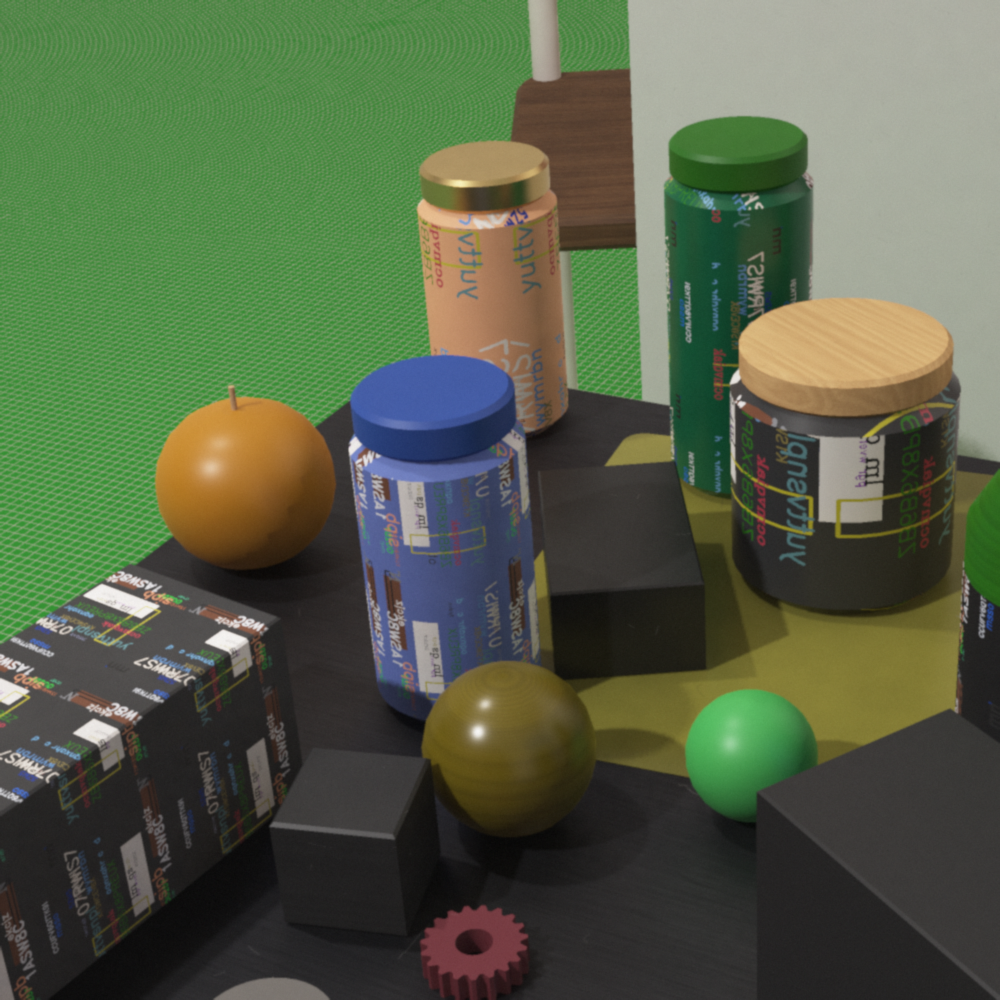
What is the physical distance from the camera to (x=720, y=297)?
2.467 feet

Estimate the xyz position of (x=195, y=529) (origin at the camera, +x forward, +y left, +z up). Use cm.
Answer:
(74.7, 12.1, -1.2)

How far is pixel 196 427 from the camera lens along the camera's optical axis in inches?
29.61

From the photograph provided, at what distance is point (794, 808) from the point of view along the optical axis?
0.480 meters

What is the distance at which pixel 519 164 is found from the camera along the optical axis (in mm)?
817

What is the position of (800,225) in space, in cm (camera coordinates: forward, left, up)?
(74.6, -11.9, 10.9)

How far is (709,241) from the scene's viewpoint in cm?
74.2

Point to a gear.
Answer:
(480,968)

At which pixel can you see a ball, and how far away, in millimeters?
(509, 748), 582 millimeters

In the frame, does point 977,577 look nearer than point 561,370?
Yes

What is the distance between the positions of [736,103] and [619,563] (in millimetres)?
523

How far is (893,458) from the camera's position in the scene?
26.76 inches

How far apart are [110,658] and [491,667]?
121mm

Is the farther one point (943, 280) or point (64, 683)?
point (943, 280)

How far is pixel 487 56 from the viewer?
11.844ft

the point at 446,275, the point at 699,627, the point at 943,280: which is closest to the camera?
the point at 699,627

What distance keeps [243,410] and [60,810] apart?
245mm

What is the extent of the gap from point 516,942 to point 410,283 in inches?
83.49

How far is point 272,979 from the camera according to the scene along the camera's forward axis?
0.394 metres
